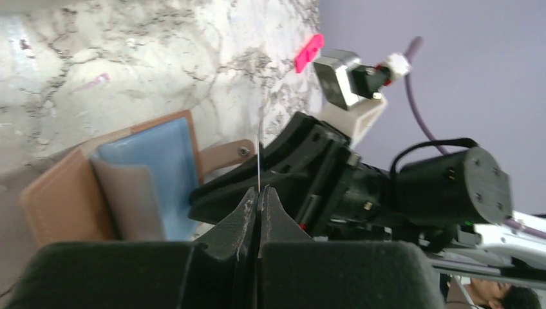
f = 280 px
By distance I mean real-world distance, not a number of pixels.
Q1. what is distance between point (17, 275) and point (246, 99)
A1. 24.8 centimeters.

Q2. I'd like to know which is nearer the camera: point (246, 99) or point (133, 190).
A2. Point (133, 190).

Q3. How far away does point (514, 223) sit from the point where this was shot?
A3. 30.9 centimeters.

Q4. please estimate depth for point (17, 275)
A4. 13.0 centimeters.

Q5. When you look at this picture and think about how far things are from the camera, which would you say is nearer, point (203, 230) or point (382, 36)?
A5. Point (203, 230).

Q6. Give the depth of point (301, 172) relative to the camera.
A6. 21.0 centimeters.

